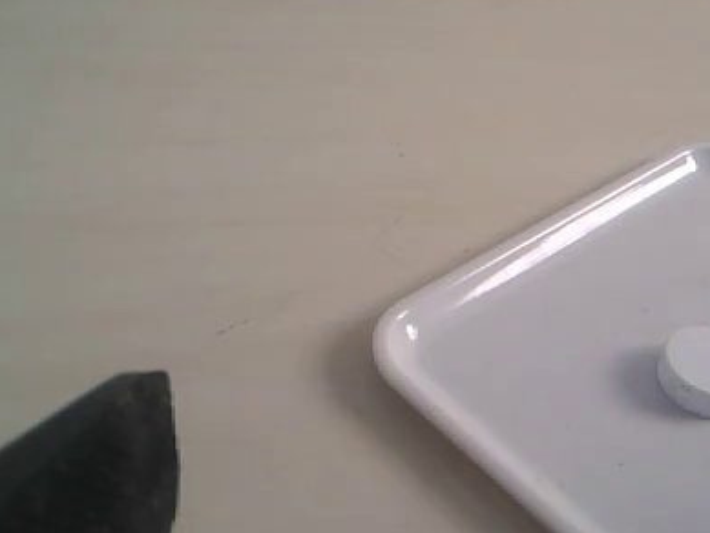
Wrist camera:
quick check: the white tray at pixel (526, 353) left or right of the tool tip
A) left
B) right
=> B) right
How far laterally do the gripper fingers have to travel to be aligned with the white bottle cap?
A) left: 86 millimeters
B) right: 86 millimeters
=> B) right: 86 millimeters
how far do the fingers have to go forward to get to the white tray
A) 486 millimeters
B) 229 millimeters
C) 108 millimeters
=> B) 229 millimeters
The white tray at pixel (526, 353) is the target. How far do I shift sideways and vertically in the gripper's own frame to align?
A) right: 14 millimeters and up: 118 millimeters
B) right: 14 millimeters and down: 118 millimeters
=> B) right: 14 millimeters and down: 118 millimeters
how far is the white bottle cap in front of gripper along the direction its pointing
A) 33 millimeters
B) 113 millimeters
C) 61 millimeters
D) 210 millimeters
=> D) 210 millimeters
